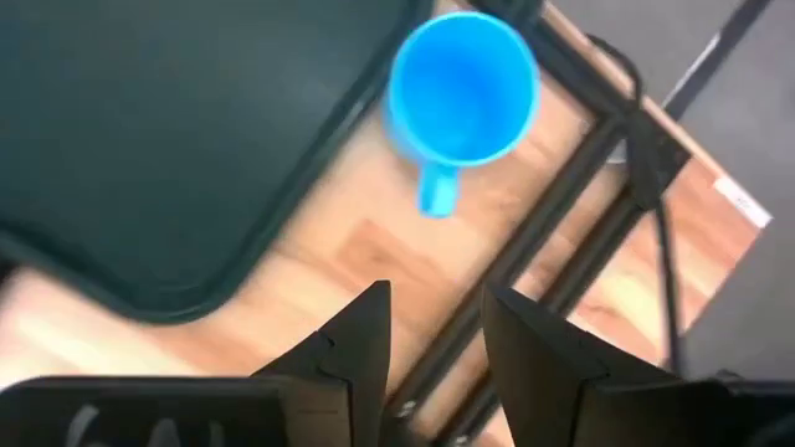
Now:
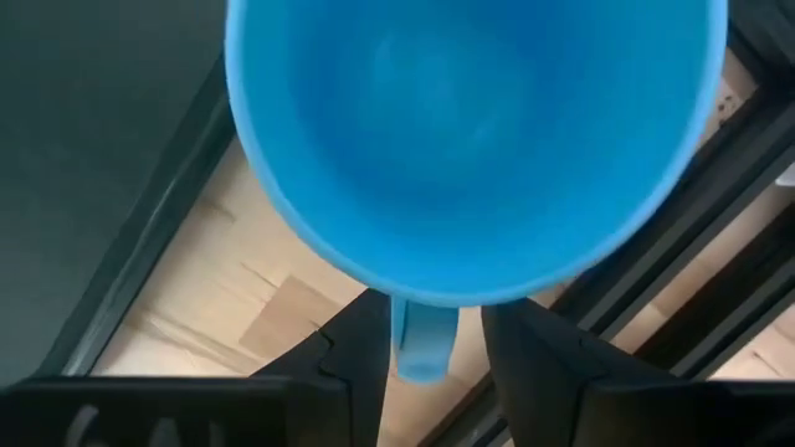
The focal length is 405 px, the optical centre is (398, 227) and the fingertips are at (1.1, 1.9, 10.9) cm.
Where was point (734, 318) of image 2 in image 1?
[601, 238]
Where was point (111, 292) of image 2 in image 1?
[260, 233]
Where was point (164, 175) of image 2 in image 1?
[306, 157]
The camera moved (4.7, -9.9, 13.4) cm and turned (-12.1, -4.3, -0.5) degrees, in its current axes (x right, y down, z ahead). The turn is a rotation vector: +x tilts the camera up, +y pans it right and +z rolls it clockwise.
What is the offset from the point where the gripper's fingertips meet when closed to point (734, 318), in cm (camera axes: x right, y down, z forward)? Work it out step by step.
In image 1: (601, 238)
Lens distortion: small
Without the rotation = (601, 238) rotated by (12.1, 4.3, 0.5) degrees = (645, 152)
Shift in y = 152 - 318 = -166 px
Pixels from centre = 152 - 227 = -75 px
Depth = (focal length * move down - pixels from centre * move ahead) / shift = (405 * (-9.9) - (-75) * 13.4) / (-166) = (-4009.5 - (-1005)) / (-166) = -3004.5 / (-166) = 18.1 cm
Right of the camera ≈ 15.2 cm
Down from the camera ≈ 4.1 cm
Offset = (right, down, depth) - fingertips = (15.2, 4.1, 18.1) - (1.1, 1.9, 10.9) = (14.1, 2.2, 7.2) cm
Between the fingers? no
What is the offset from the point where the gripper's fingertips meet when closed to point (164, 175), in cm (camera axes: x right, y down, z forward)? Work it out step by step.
In image 1: (306, 157)
Lens distortion: small
Without the rotation = (306, 157) rotated by (12.1, 4.3, 0.5) degrees = (334, 65)
Shift in x = 334 - 164 = 170 px
Pixels from centre = 334 - 398 = -64 px
Depth = (focal length * move right - pixels from centre * move ahead) / shift = (405 * 4.7 - (-64) * 13.4) / 170 = (1903.5 - (-857.6)) / 170 = 2761.1 / 170 = 16.2 cm
Right of the camera = (x - centre x) * depth / focal length = (164 - 398) * 16.2 / 405 = -9.4 cm
Down from the camera = (y - centre y) * depth / focal length = (175 - 227) * 16.2 / 405 = -2.1 cm
Offset = (right, down, depth) - fingertips = (-9.4, -2.1, 16.2) - (1.1, 1.9, 10.9) = (-10.5, -4.0, 5.3) cm
Between the fingers? no
